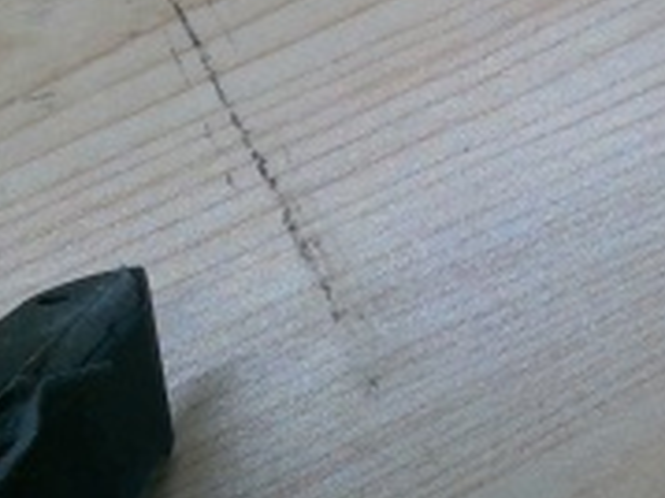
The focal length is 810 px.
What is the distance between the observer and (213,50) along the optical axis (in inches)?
5.24

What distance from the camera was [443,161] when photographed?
0.118m

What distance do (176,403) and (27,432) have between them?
37mm

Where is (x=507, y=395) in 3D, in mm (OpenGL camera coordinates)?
(22, -19, -99)

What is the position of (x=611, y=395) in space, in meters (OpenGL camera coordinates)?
(0.035, -0.018, -0.097)

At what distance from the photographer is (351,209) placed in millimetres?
116

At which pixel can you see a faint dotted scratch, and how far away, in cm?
[265,172], 12.1 cm

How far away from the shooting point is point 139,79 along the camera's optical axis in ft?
0.433

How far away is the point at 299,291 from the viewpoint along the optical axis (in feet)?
0.363

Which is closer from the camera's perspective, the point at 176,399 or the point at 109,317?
the point at 109,317

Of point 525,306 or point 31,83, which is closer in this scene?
point 525,306

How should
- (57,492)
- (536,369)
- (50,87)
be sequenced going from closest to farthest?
(57,492)
(536,369)
(50,87)

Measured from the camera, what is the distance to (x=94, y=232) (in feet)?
0.392

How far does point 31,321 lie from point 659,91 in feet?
0.300

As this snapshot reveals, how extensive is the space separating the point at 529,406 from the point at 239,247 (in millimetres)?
45

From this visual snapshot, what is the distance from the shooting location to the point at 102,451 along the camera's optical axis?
0.256ft

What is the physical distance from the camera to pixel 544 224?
0.110 m
